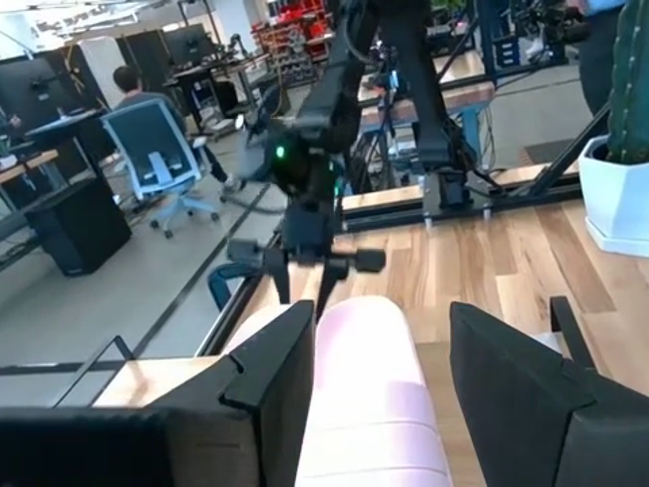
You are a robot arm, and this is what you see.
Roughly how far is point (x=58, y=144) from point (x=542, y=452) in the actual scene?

425.5 cm

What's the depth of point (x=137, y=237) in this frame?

392.6 cm

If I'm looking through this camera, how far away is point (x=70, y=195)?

336.1 cm

